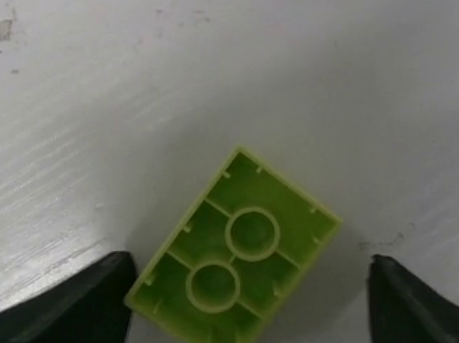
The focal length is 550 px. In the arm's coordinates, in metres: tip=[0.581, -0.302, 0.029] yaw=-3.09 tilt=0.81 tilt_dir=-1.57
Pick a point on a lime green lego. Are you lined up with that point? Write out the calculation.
Lime green lego: pixel (233, 260)
Where the gripper would land, going straight down: (241, 268)
Gap right in the image: about -0.002 m
Gap up in the image: about 0.005 m
Image right, in the arm's axes = (cos(yaw), sin(yaw)) = (cos(-3.09), sin(-3.09)) = (-0.999, -0.052)
Image up, in the arm's axes = (-sin(yaw), cos(yaw)) = (0.052, -0.999)
Move = gap right * image right + gap up * image up = -0.002 * (-0.999, -0.052) + 0.005 * (0.052, -0.999) = (0.002, -0.005) m
Goal = tip + move = (0.581, -0.302) + (0.002, -0.005) = (0.583, -0.307) m
Length of the move = sqrt(0.002^2 + (-0.005)^2) = 0.005 m
Lined up (within 0.02 m)? 0.005 < 0.02, so yes
